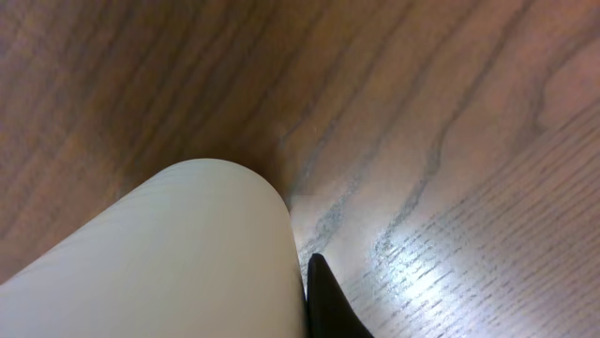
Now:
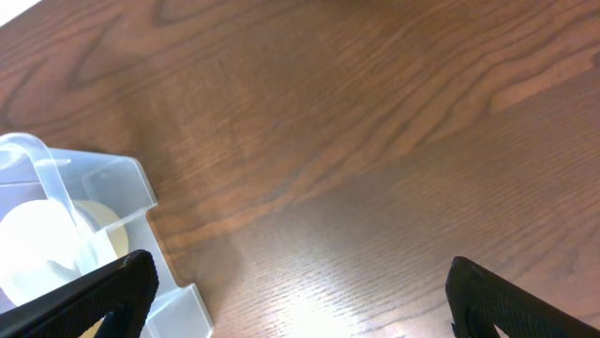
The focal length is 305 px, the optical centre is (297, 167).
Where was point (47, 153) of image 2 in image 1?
out of view
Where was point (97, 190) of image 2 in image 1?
out of view
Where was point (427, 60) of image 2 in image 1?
[346, 25]
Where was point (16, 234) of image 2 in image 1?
out of view
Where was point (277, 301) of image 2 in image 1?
out of view
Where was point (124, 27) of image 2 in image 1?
out of view
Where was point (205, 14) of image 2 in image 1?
out of view
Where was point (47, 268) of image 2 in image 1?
out of view
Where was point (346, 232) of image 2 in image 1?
out of view
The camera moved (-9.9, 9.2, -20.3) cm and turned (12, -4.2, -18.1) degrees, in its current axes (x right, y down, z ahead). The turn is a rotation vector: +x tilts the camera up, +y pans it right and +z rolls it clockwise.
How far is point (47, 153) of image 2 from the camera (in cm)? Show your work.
In image 1: out of view, so can't triangulate
Estimated depth ≈ 22.9 cm
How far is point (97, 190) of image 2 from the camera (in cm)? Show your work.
In image 1: out of view, so can't triangulate
Estimated depth ≈ 35.8 cm
